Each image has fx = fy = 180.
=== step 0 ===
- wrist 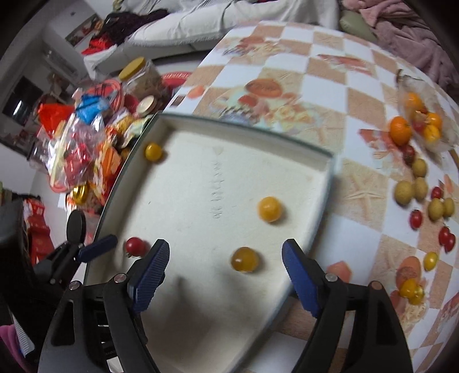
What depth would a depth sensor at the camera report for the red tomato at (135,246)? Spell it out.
seventeen centimetres
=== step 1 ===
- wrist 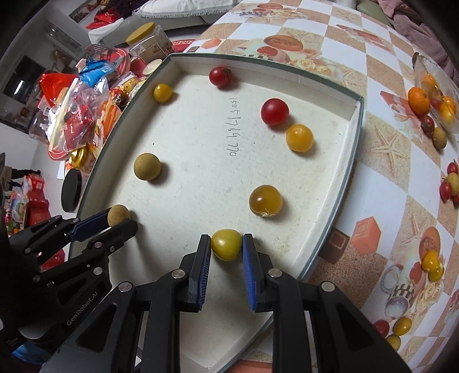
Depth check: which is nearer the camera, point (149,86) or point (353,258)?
point (353,258)
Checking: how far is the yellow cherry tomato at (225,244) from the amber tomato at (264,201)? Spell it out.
four centimetres
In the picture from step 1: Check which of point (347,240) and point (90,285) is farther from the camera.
point (347,240)
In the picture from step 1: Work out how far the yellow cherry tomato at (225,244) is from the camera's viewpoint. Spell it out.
eleven centimetres
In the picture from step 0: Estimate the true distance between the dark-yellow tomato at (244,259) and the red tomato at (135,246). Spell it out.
twelve centimetres
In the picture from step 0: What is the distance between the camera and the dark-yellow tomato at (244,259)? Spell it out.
thirteen centimetres
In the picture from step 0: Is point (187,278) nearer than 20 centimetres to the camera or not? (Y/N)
Y
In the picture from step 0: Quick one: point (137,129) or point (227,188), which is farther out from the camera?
point (137,129)
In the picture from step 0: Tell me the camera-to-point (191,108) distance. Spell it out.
twenty-three centimetres
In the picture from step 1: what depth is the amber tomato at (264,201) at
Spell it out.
eleven centimetres
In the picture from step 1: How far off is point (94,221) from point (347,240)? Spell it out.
twenty-two centimetres
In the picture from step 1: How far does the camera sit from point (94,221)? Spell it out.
thirteen centimetres
